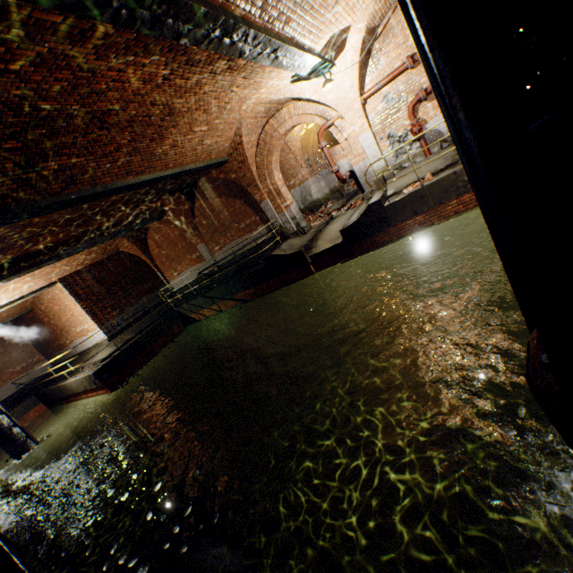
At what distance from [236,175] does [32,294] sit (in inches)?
436

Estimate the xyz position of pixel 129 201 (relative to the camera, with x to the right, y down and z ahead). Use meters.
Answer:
(-5.92, -3.19, 10.80)

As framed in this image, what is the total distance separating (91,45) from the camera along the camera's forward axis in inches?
141

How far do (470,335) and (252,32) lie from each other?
9.59 metres

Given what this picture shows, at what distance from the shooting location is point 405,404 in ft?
28.7

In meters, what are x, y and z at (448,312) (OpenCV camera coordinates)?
(5.51, 0.90, 9.72)

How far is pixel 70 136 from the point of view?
5270 mm

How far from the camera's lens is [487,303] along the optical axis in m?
9.10

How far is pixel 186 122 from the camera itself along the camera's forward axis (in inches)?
295

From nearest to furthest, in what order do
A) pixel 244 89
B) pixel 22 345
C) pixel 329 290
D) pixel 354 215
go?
1. pixel 244 89
2. pixel 354 215
3. pixel 329 290
4. pixel 22 345

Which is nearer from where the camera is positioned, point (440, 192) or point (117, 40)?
point (117, 40)

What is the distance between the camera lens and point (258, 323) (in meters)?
14.0

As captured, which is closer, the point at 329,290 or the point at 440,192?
the point at 440,192

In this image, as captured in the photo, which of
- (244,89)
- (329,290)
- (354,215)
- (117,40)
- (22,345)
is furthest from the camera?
(22,345)

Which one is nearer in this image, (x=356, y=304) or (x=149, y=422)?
(x=356, y=304)

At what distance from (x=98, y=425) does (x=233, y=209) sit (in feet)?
45.7

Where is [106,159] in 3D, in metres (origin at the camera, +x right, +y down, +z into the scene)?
(-4.12, -2.89, 6.54)

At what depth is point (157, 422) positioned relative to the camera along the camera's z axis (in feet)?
44.7

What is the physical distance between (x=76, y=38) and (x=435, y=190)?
8.32 m

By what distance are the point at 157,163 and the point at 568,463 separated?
38.9ft

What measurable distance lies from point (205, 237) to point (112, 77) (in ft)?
37.4

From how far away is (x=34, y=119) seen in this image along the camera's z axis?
4430 millimetres

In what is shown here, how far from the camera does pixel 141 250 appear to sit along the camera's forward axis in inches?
686
